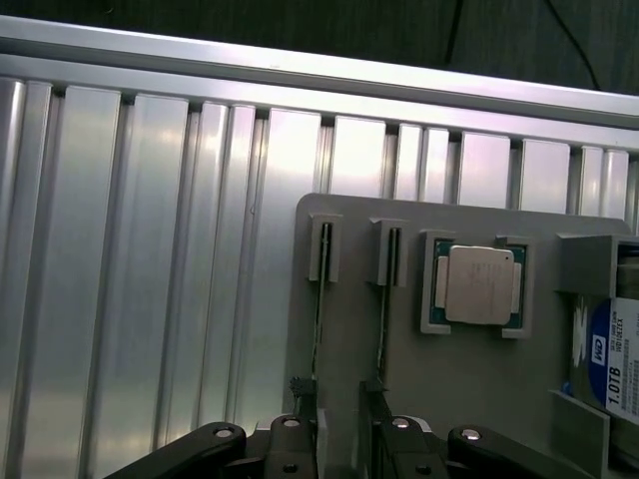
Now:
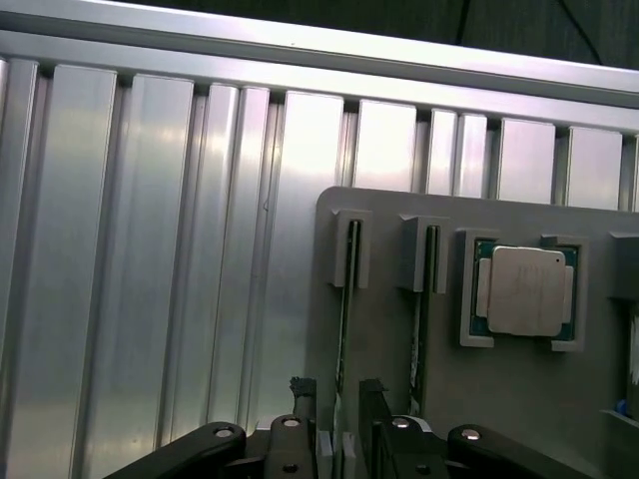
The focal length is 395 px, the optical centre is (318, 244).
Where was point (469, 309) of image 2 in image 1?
[429, 301]
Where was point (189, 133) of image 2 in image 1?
[184, 145]
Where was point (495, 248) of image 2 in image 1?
[452, 248]
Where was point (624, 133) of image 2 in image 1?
[572, 144]
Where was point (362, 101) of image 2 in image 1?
[338, 117]
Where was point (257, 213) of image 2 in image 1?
[244, 216]
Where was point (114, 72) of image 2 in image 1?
[118, 92]
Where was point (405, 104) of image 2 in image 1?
[376, 119]
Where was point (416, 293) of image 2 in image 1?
[381, 287]
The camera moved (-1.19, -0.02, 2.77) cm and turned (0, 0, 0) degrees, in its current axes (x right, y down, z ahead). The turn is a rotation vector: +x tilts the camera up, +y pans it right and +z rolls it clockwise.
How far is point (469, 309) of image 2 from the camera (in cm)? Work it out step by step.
Same point in image 1: (429, 301)
Lens distortion: small
With the camera's turn undone = (429, 301) rotated by (0, 0, 0) degrees = (429, 301)
Parallax in x = 429 - 469 = -40 px
Pixels from centre = 429 - 318 = 111 px
Depth = (focal length · move right - pixels from centre · move ahead) / parallax = (395 · (-1.19) - 111 · 2.77) / (-40) = (-470.05 - 307.47) / (-40) = -777.52 / (-40) = 19.4 cm
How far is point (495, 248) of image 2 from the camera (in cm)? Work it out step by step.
Same point in image 1: (452, 248)
Lens distortion: small
With the camera's turn undone = (452, 248) rotated by (0, 0, 0) degrees = (452, 248)
Parallax in x = 452 - 495 = -43 px
Pixels from centre = 452 - 318 = 134 px
Depth = (focal length · move right - pixels from centre · move ahead) / parallax = (395 · (-1.19) - 134 · 2.77) / (-43) = (-470.05 - 371.18) / (-43) = -841.23 / (-43) = 19.6 cm
